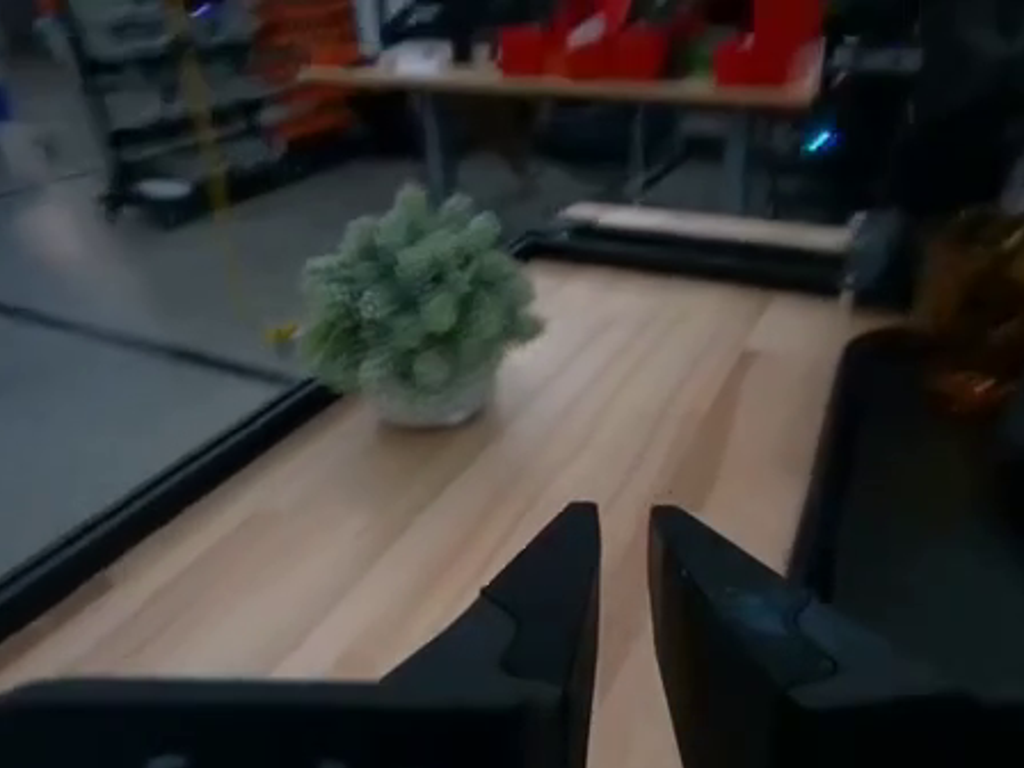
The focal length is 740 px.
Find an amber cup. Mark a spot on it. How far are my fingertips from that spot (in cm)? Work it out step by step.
Where the fingertips would meet: pixel (636, 547), depth ≈ 11.0 cm
Amber cup: pixel (1002, 259), depth ≈ 45.1 cm
Ahead = object depth - fingertip depth = 45.1 - 11.0 = 34.1 cm
Right of the fingertips ≈ 25.7 cm
Down from the fingertips ≈ -11.6 cm
Total distance = √(ahead² + right² + down²) = √(34.1² + 25.7² + (-11.6)²) = 44.2 cm
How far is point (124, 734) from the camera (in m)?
0.035
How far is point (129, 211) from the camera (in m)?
3.589
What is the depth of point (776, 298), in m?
0.655
